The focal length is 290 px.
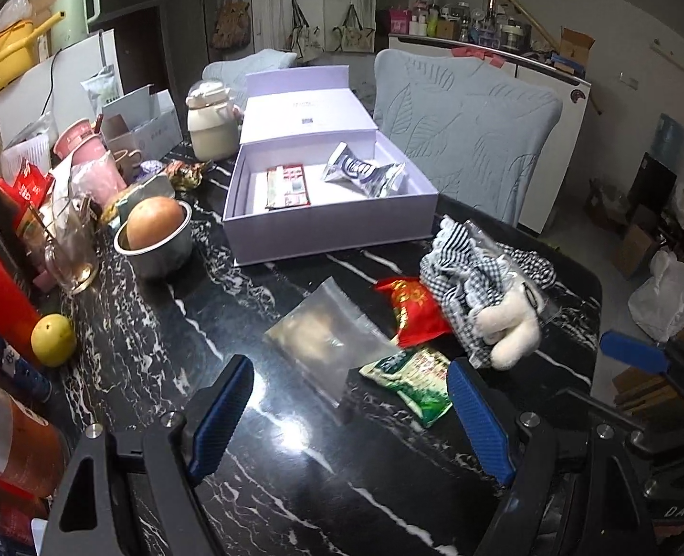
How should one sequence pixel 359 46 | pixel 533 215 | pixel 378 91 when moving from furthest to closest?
pixel 359 46 → pixel 533 215 → pixel 378 91

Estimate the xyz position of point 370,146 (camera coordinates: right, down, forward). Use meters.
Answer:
(0.046, -0.218, 0.451)

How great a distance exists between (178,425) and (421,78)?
738 mm

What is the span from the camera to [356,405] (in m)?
0.196

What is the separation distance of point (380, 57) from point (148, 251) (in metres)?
0.653

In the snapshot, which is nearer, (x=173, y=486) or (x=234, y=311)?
(x=173, y=486)

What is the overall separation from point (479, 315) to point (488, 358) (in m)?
0.043

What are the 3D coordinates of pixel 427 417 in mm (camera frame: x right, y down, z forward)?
(57, 95, 176)

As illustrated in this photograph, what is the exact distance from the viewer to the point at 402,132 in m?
0.616

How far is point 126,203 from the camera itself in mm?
320

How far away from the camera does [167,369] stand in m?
0.212

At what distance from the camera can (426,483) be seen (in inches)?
6.01

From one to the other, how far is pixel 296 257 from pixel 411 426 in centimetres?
20.0

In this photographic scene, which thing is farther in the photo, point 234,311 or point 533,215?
point 533,215

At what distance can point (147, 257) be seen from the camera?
245 mm

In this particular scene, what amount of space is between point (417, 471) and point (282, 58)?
0.716 m

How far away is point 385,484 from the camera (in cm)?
15.5

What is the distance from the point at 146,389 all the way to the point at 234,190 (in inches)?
9.31

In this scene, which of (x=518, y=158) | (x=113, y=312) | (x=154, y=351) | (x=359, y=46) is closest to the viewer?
(x=154, y=351)

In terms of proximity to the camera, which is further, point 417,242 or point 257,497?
point 417,242

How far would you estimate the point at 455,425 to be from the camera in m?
0.180

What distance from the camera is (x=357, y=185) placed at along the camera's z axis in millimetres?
376

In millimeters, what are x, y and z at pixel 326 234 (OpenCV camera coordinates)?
(-16, -44, 294)
